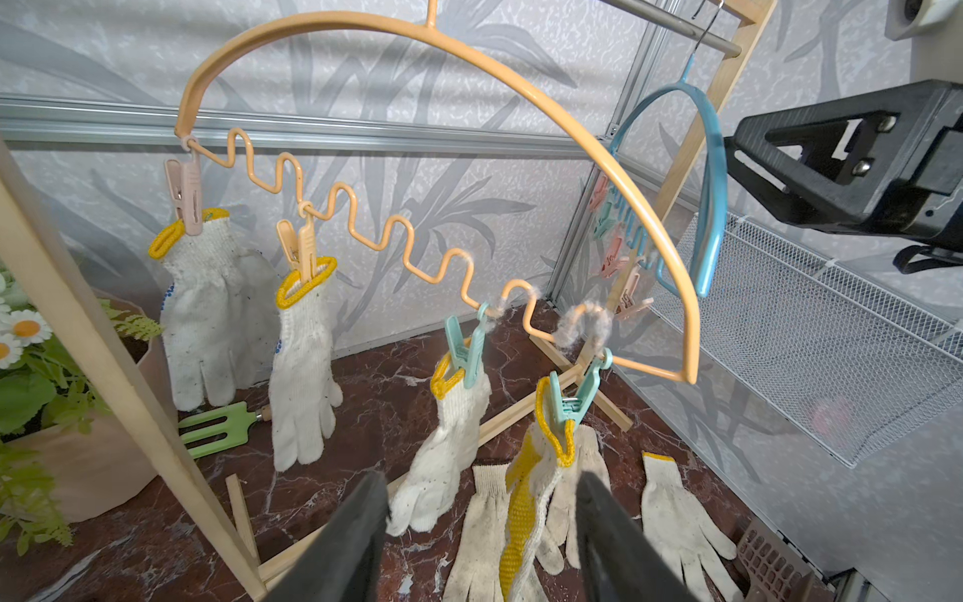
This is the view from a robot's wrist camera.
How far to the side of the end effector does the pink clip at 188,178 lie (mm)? 217 mm left
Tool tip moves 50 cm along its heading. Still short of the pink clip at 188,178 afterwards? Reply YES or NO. NO
